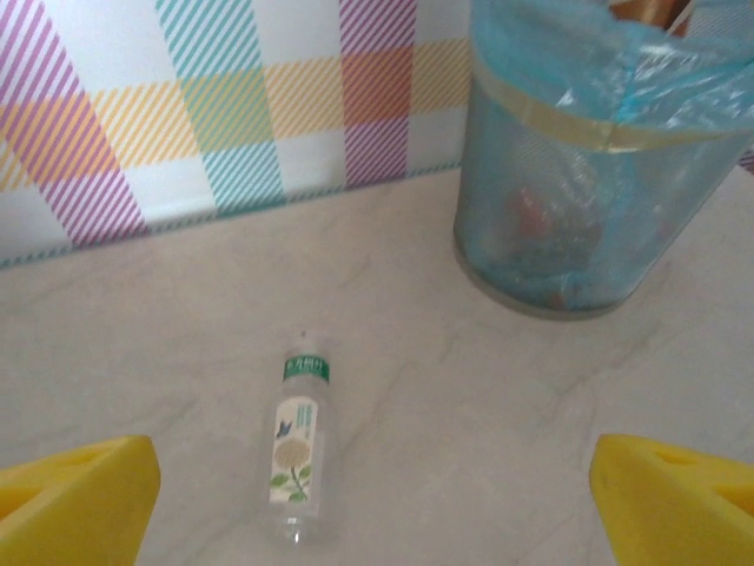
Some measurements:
How far does the bin seen at [589, 177] sit to either side of the jaws? Round it. Answer in a sentence. Don't guess: give 'NOT_FOUND' if it isn't shown.
In the left-right direction, the bin seen at [589, 177] is displaced from the claw by 16 cm to the right.
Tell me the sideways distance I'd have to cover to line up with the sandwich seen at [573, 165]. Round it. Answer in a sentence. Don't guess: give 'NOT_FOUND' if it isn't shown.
NOT_FOUND
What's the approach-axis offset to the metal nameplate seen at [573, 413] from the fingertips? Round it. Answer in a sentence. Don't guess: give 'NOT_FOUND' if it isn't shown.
NOT_FOUND
